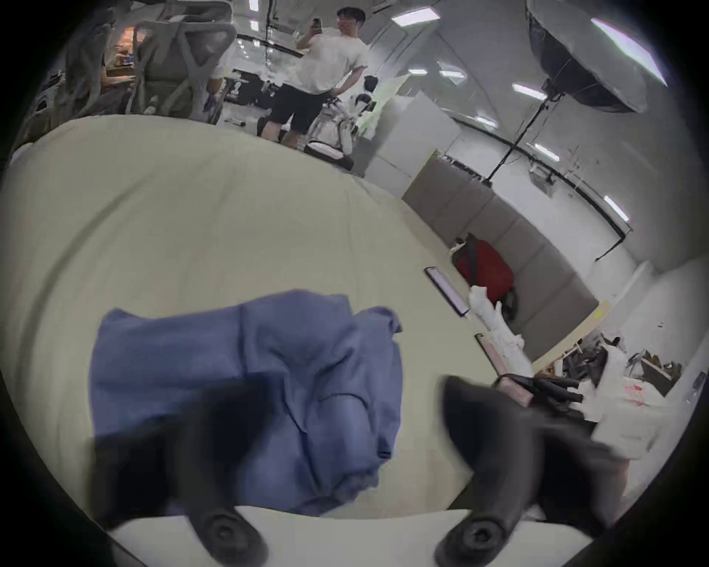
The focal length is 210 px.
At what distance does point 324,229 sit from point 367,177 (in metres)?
2.937

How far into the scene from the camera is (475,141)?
5.323 meters

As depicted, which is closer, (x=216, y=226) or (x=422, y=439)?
(x=422, y=439)

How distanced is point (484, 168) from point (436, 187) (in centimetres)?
632.2

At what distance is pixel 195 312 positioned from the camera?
5.87 inches

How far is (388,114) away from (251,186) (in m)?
3.378

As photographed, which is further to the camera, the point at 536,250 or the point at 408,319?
the point at 536,250

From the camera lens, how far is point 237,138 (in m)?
0.537

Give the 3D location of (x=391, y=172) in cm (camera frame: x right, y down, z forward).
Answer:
(55.2, -170.4, 289.3)

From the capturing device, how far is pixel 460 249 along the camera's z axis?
74.4 cm

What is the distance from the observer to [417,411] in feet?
0.679

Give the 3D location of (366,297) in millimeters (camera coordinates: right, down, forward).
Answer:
(16, 20, 307)

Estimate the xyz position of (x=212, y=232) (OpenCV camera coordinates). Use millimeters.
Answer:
(-179, -65, 220)

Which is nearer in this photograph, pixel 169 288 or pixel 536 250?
pixel 169 288

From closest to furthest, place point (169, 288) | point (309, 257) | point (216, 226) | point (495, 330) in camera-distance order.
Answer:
point (169, 288) → point (216, 226) → point (309, 257) → point (495, 330)

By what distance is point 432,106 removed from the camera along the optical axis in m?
2.125

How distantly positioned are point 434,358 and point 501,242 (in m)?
0.695

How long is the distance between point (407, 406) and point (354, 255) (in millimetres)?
258

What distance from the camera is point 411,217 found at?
0.916 metres

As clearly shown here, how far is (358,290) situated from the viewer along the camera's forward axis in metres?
0.308

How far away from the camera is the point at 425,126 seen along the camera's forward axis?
2.367 meters

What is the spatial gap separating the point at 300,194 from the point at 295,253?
22.4cm

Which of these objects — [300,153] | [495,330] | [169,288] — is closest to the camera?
[169,288]
